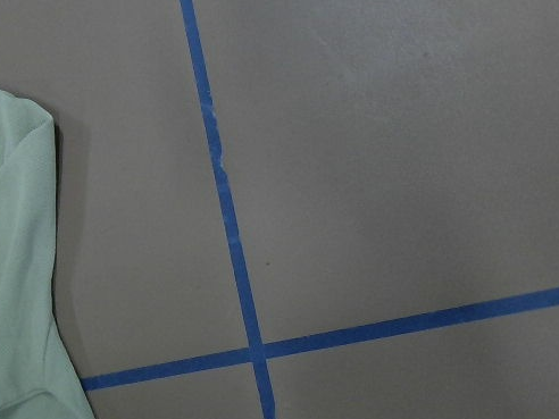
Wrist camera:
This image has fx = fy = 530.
### Point (215, 127) — depth? A rough figure will do. Answer in a sentence.
Point (215, 127) appears at a camera distance of 0.38 meters.

### Point (81, 214) — depth? A rough figure will do. Answer in a sentence.
Point (81, 214) appears at a camera distance of 0.41 meters.

### Point (270, 23) — depth? A rough figure will do. Answer in a sentence.
Point (270, 23) appears at a camera distance of 0.37 meters.

### Point (376, 127) — depth? A rough figure will do. Answer in a sentence.
Point (376, 127) appears at a camera distance of 0.35 meters.

### Point (67, 10) — depth? A rough figure will do. Answer in a sentence.
Point (67, 10) appears at a camera distance of 0.42 meters.

### Point (55, 223) — depth? A rough figure will do. Answer in a sentence.
Point (55, 223) appears at a camera distance of 0.41 meters.

